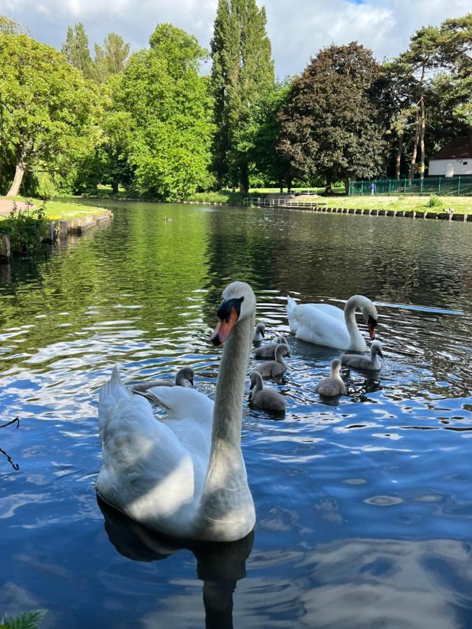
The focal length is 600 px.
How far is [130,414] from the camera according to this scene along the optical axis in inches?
169

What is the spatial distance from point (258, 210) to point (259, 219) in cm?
1333

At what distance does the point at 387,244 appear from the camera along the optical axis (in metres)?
25.4

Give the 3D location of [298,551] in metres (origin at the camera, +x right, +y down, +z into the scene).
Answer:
(0.41, 1.56, 3.91)

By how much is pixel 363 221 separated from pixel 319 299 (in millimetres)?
28556

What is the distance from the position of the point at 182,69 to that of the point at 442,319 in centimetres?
6232

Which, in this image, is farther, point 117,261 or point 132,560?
point 117,261

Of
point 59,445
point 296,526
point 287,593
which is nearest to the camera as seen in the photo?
point 287,593

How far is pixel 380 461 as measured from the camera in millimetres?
5234

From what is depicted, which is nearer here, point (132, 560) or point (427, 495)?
point (132, 560)

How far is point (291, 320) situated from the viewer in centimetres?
1002

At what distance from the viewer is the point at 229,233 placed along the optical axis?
97.3 feet

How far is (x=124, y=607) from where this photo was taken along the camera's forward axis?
11.1 feet

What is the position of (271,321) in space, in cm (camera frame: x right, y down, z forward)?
(65, 13, 1092)

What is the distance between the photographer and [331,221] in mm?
38844

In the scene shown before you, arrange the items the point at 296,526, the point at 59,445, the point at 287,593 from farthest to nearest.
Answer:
1. the point at 59,445
2. the point at 296,526
3. the point at 287,593

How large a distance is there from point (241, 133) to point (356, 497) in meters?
66.7

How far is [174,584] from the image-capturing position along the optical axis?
357cm

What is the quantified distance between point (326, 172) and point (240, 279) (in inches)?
1997

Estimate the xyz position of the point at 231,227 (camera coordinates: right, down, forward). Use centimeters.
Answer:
(-27, -484, 3319)

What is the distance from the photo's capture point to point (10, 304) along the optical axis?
37.3 feet

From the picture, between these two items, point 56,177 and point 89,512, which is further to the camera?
point 56,177

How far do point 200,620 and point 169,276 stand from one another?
1271cm
